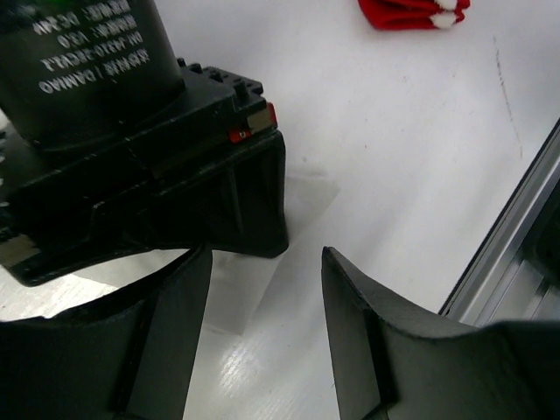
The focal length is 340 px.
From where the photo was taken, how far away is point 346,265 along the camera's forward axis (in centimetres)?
11.9

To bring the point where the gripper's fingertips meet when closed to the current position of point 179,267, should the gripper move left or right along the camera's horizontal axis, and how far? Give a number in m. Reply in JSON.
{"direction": "left", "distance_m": 0.027}

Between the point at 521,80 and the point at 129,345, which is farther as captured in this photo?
the point at 521,80

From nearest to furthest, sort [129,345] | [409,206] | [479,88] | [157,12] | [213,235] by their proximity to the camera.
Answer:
[129,345], [157,12], [213,235], [409,206], [479,88]

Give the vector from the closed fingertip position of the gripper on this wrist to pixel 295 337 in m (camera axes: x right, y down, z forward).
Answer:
(0.016, 0.058, 0.059)

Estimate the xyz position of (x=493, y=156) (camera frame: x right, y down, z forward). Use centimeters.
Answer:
(16.3, -4.2, 25.6)

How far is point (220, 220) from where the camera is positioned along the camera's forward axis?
15.1 centimetres

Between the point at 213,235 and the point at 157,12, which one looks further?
the point at 213,235

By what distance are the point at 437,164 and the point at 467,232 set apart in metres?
0.05

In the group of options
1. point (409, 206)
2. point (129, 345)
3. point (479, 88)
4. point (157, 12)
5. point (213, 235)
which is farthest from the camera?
point (479, 88)

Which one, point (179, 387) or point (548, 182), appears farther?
point (548, 182)

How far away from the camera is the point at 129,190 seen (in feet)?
0.35

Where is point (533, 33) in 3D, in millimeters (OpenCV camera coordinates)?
(209, -147, 278)

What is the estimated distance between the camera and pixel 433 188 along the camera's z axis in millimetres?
241

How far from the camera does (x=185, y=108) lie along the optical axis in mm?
103

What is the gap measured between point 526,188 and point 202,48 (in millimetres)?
256

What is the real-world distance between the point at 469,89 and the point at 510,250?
124 mm

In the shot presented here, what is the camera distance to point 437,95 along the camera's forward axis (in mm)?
251

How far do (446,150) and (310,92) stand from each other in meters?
0.11

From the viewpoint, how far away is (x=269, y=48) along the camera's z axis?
22.5cm

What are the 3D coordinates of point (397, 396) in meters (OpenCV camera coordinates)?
(0.022, 0.033, 0.062)

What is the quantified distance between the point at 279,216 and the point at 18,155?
0.11 m

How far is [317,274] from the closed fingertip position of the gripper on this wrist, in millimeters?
76

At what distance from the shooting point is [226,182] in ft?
0.45

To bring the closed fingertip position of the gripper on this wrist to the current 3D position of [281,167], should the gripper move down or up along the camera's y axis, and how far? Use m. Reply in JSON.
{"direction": "up", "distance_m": 0.036}

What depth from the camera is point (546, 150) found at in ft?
0.88

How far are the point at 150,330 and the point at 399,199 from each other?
0.19 metres
